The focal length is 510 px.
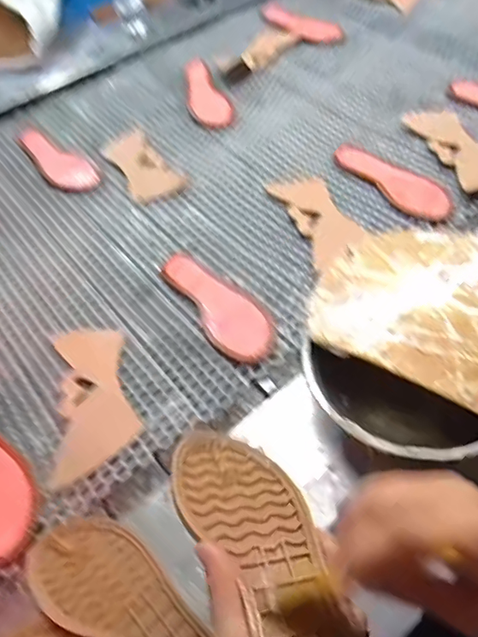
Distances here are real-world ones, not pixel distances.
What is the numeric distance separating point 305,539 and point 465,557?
0.136m

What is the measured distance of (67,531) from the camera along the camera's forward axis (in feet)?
1.578

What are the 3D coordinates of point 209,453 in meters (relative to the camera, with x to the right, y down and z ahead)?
(-0.022, 0.105, 0.401)

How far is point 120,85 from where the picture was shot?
1.067 m

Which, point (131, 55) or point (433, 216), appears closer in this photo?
point (433, 216)

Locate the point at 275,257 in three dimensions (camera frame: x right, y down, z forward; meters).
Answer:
(0.052, -0.083, 0.708)

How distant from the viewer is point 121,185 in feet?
2.853

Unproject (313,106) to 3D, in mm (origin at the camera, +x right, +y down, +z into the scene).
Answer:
(138, -388, 939)

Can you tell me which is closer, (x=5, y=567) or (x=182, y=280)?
(x=5, y=567)

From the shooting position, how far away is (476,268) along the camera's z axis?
1.676 feet

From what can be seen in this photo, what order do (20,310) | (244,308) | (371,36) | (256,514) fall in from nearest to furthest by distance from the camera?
(256,514) < (244,308) < (20,310) < (371,36)

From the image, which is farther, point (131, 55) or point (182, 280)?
point (131, 55)

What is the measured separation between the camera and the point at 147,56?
1137 millimetres

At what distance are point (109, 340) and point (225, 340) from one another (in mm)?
152

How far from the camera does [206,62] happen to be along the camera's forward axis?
1.034m

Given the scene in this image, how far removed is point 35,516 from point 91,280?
0.330m

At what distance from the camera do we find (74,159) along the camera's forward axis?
0.914 metres

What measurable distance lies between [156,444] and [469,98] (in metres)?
0.747

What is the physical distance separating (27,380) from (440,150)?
674 millimetres

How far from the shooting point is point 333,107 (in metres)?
0.926

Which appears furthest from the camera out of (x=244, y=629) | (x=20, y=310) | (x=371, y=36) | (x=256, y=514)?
(x=371, y=36)

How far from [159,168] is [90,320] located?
1.029 ft

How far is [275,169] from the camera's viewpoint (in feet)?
2.755
